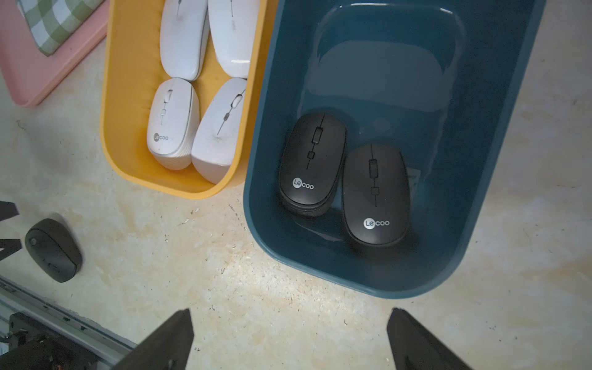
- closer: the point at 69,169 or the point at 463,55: the point at 463,55
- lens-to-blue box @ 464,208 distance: 0.153 meters
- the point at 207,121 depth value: 0.219 meters
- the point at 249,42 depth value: 0.197 meters
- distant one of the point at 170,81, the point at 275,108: the point at 170,81
